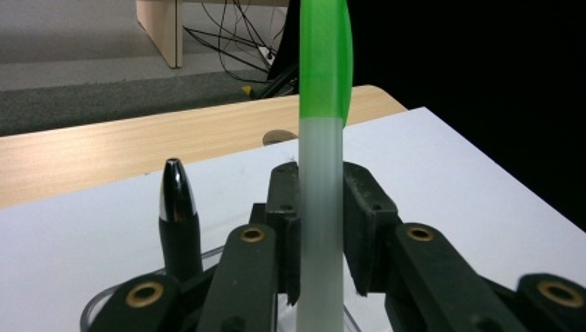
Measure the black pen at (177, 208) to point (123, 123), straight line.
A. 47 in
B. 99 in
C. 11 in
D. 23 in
C.
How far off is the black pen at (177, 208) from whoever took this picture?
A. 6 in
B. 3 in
B.
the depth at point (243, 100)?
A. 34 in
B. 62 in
B.
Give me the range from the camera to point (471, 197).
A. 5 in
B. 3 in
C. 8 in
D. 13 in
D.
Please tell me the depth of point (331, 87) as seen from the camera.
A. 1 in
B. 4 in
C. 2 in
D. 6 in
B.
